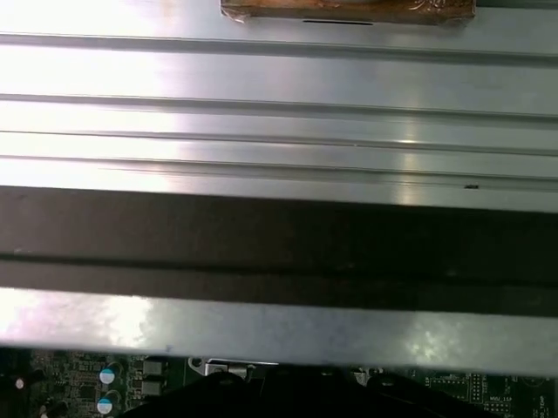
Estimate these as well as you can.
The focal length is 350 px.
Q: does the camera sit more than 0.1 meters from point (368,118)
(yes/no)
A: Yes.
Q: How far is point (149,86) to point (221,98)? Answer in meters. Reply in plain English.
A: Looks like 0.047 meters.
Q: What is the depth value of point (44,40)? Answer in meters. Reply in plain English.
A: Maybe 0.223 meters.
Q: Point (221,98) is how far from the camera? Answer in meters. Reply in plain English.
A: I'd say 0.221 meters.
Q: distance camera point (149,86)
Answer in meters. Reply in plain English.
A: It's roughly 0.221 meters from the lens.
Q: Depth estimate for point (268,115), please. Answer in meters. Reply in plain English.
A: 0.223 meters or so.
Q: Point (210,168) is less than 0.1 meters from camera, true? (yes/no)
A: No.
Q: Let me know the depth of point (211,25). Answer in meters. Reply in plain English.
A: About 0.222 meters from the camera.
